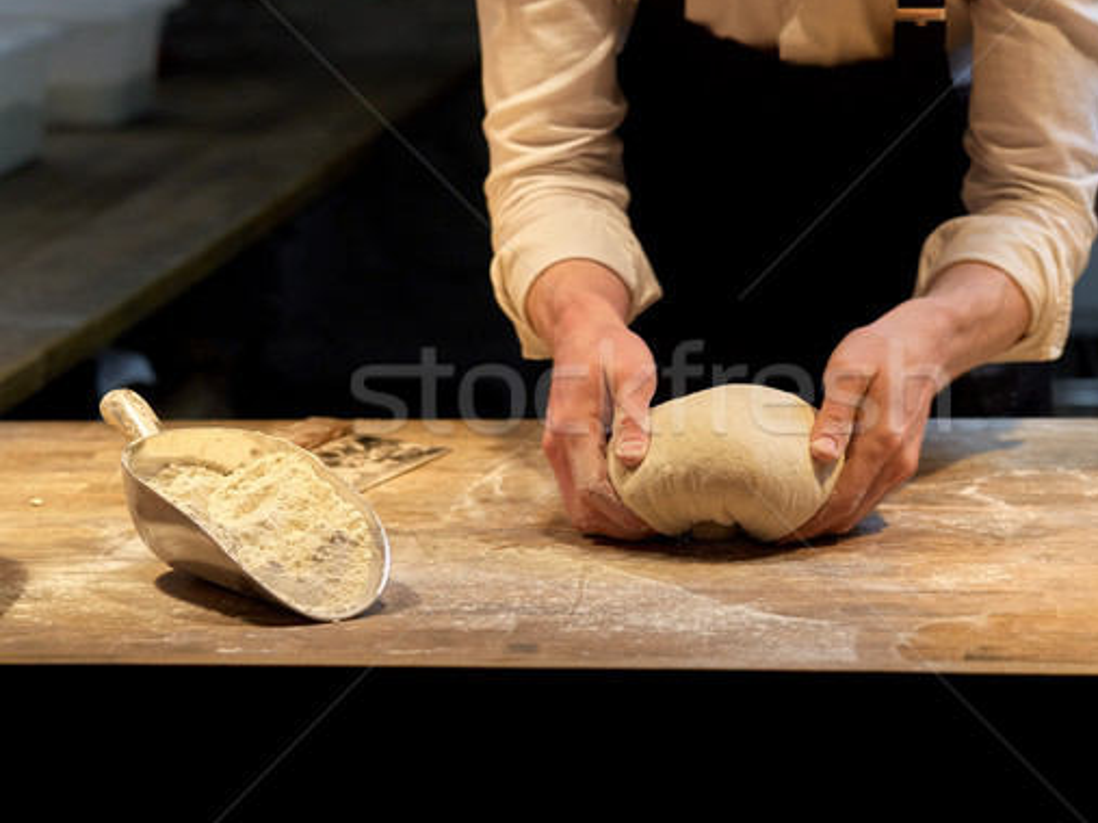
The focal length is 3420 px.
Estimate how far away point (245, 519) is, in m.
2.10
